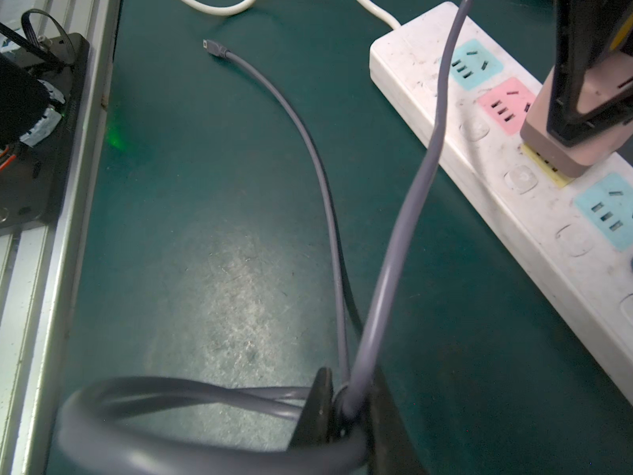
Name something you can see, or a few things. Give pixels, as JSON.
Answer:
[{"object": "looped grey cable", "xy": [399, 230]}]

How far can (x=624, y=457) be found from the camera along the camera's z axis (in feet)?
0.408

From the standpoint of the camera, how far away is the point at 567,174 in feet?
0.439

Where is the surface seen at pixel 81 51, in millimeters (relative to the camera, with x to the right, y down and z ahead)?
(-233, -173, 290)

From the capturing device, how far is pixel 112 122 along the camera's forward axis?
0.890 ft

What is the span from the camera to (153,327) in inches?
7.83

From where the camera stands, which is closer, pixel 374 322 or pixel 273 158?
pixel 374 322

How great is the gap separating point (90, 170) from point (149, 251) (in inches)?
4.07

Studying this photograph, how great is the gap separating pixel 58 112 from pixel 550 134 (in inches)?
14.70

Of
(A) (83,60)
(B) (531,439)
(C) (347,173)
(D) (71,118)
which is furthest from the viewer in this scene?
(A) (83,60)

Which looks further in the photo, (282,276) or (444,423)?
(282,276)

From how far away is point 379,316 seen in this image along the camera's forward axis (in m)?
0.080

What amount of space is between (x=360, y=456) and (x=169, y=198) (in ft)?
0.737

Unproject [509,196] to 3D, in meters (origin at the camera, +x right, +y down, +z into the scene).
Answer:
(0.116, -0.023, 0.148)

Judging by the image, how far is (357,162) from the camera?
20.9 cm

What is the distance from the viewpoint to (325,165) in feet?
0.699

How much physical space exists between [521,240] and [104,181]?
323mm

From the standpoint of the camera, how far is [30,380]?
200mm
